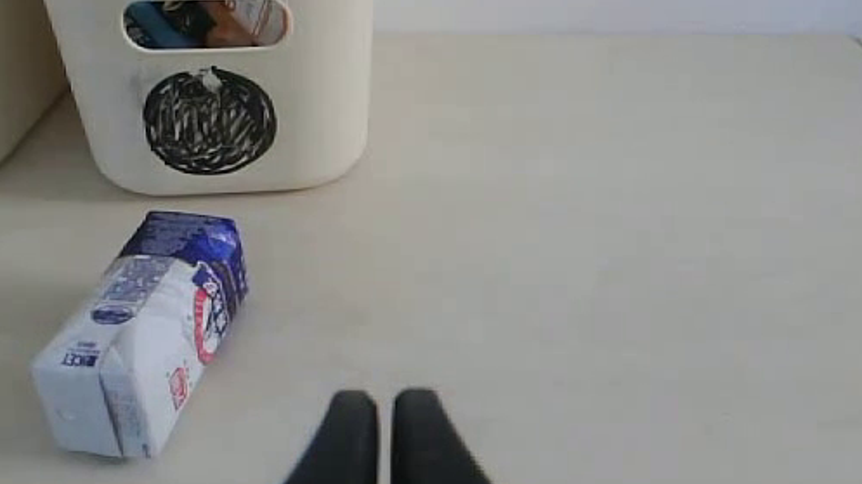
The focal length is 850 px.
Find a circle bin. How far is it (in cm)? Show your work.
Pixel: (299, 91)
Opposite edges: (52, 17), (372, 17)
Apparent size = 372 - 52 = 320 px
Real size ≈ 15.7 cm
Depth = focal length * real size / apparent size = 850 * 15.7 / 320 = 41.7 cm
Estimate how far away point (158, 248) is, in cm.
36.5
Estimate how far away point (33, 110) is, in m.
0.527
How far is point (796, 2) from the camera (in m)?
0.653
